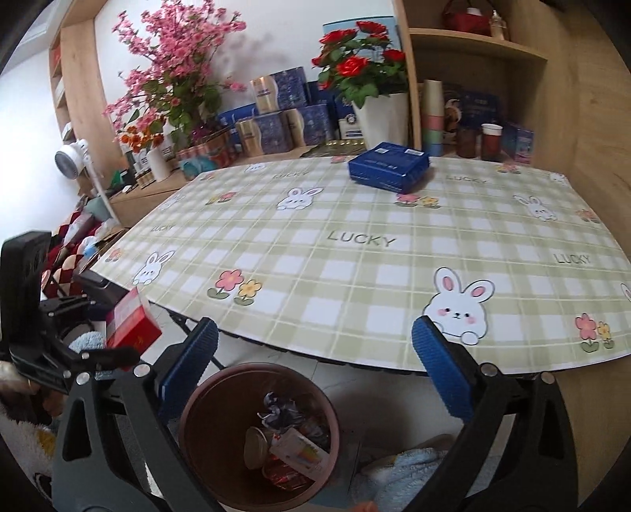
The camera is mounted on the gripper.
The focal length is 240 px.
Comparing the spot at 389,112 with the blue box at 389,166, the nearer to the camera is the blue box at 389,166.
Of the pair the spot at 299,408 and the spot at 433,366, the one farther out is the spot at 299,408.
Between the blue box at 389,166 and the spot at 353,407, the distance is 23.3 inches.
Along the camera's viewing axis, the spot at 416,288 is 9.6 inches out.
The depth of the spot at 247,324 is 9.7 inches.
